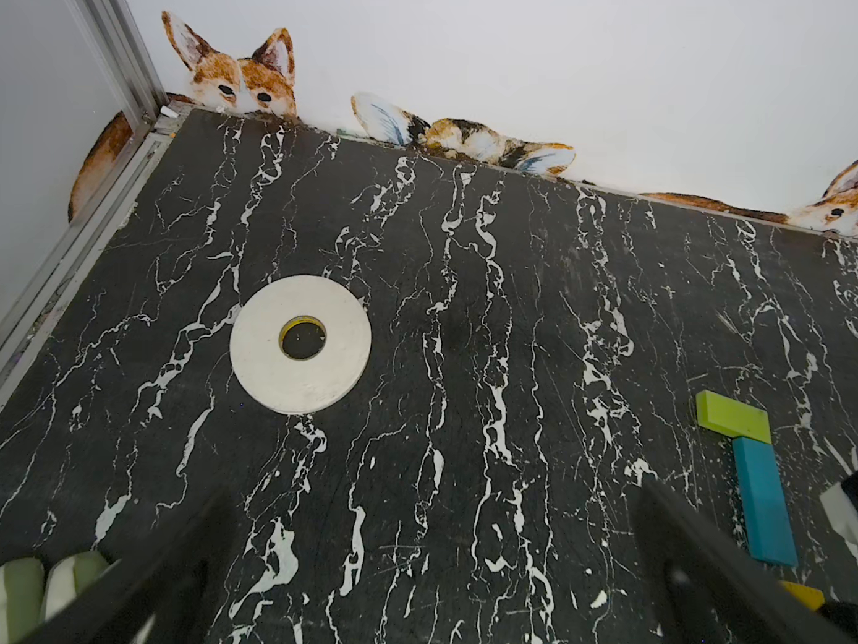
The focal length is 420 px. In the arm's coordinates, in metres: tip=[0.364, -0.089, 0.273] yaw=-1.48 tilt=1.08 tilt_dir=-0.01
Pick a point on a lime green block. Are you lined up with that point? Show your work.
Lime green block: at (730, 418)
Going straight down, the gripper lands at: (375, 552)
Offset right in the image ≈ 0.319 m
Offset up in the image ≈ 0.096 m
Image right, in the arm's axes = (cos(yaw), sin(yaw)) = (cos(-1.48), sin(-1.48)) = (0.091, -0.996)
Image up, in the arm's axes = (-sin(yaw), cos(yaw)) = (0.996, 0.091)
Move = offset right × image right + offset up × image up = 0.319 × (0.091, -0.996) + 0.096 × (0.996, 0.091) = (0.125, -0.309) m
Target = tip + move = (0.364, -0.089) + (0.125, -0.309) = (0.489, -0.398) m
Distance to move = √(0.125² + (-0.309)²) = 0.333 m
Lined up (within 0.02 m)? 0.333 ≥ 0.02, so no
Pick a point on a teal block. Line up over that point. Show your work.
Teal block: at (764, 503)
Going straight down, the gripper lands at: (375, 552)
Offset right in the image ≈ 0.319 m
Offset up in the image ≈ 0.031 m
Image right, in the arm's axes = (cos(yaw), sin(yaw)) = (cos(-1.48), sin(-1.48)) = (0.091, -0.996)
Image up, in the arm's axes = (-sin(yaw), cos(yaw)) = (0.996, 0.091)
Move = offset right × image right + offset up × image up = 0.319 × (0.091, -0.996) + 0.031 × (0.996, 0.091) = (0.060, -0.315) m
Target = tip + move = (0.364, -0.089) + (0.060, -0.315) = (0.424, -0.404) m
Distance to move = √(0.060² + (-0.315)²) = 0.321 m
Lined up before moving (within 0.02 m)? 0.321 ≥ 0.02, so no
